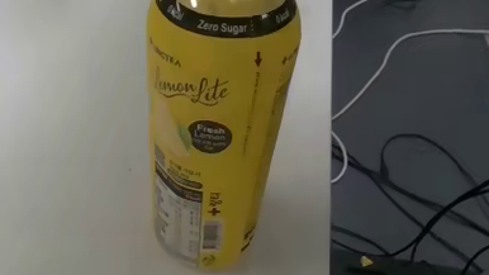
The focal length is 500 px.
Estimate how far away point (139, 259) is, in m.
0.298
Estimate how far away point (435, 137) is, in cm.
146.3
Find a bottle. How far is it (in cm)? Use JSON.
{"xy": [222, 46], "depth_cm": 17.8}
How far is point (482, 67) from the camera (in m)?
1.704
